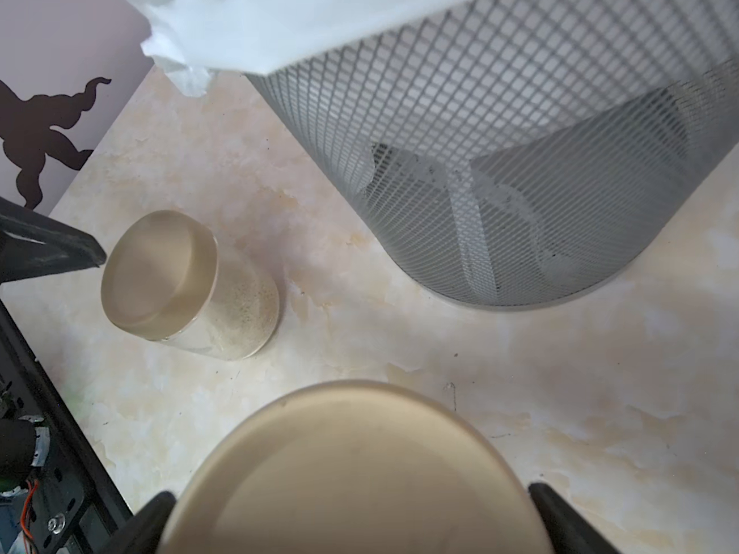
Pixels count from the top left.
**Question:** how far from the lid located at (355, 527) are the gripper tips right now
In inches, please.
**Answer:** 0.5in

